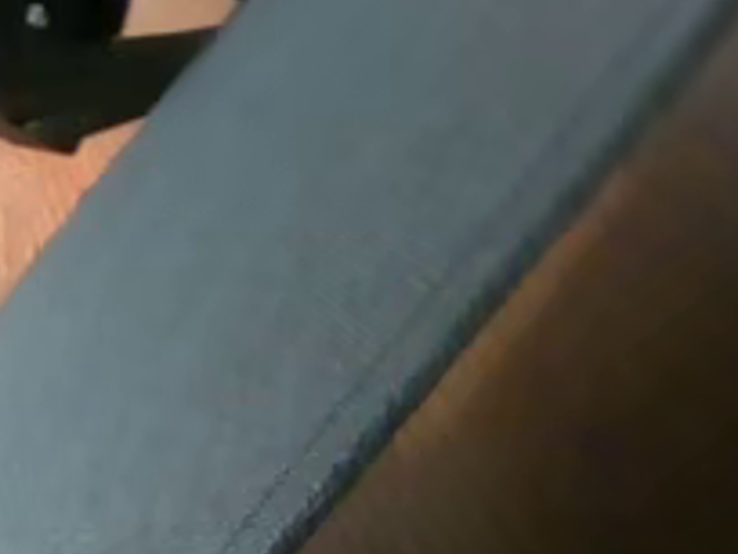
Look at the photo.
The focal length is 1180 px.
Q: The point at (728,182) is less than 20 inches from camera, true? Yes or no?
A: yes
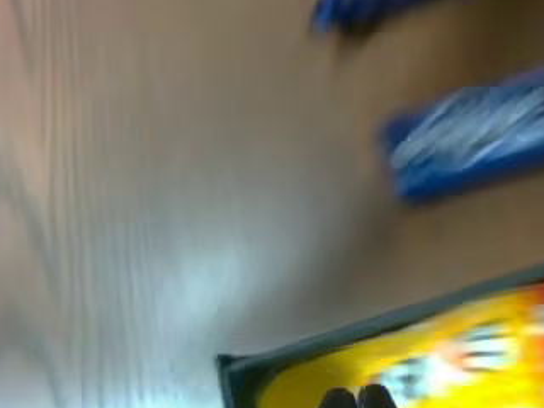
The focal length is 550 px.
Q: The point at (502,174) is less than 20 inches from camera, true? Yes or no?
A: yes
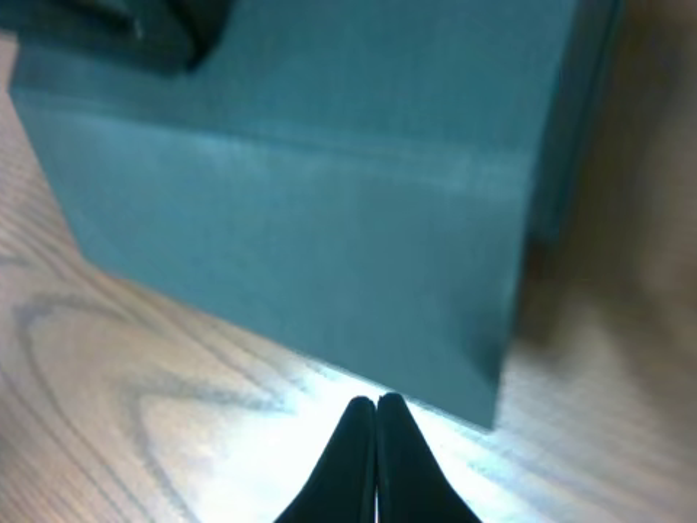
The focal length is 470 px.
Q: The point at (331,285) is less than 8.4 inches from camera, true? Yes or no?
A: yes
